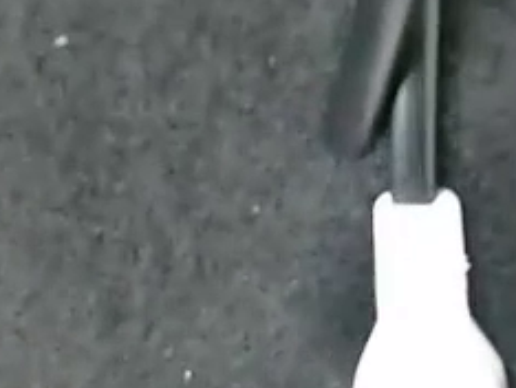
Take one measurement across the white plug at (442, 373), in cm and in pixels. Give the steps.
Real span ≈ 1.8 cm
Edges: (360, 364), (505, 381)
Span in the image = √((505 − 360)² + (381 − 364)²) = 146 px
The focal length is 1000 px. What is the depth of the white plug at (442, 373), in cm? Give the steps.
Depth = focal length × real span ÷ span in the image = 1000 × 1.8 ÷ 146 = 12.3 cm
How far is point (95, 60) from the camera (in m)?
0.107
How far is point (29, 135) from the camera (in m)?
0.114
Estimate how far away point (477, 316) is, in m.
0.122
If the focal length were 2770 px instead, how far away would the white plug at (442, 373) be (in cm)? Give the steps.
Depth = focal length × real span ÷ span in the image = 2770 × 1.8 ÷ 146 = 34.2 cm
